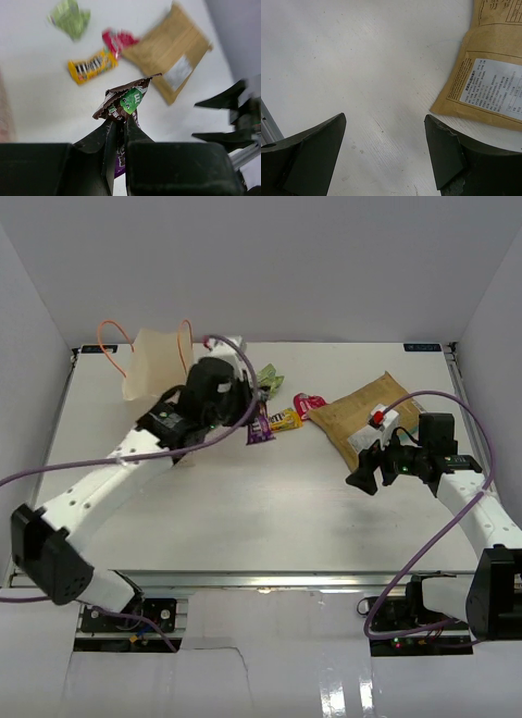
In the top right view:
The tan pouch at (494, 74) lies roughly 0.144 m from the fingertips.
